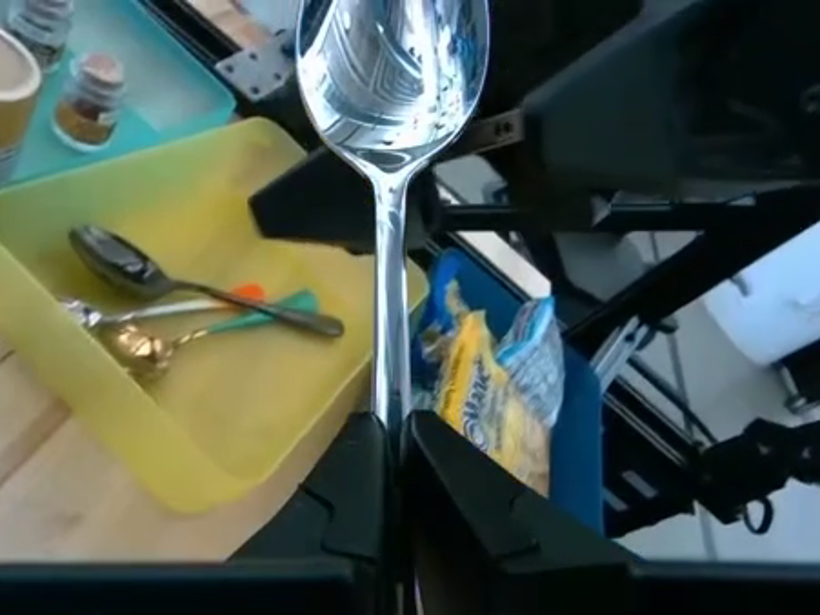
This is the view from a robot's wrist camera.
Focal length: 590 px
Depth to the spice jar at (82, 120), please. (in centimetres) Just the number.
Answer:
39.0
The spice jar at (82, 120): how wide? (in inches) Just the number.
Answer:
1.4
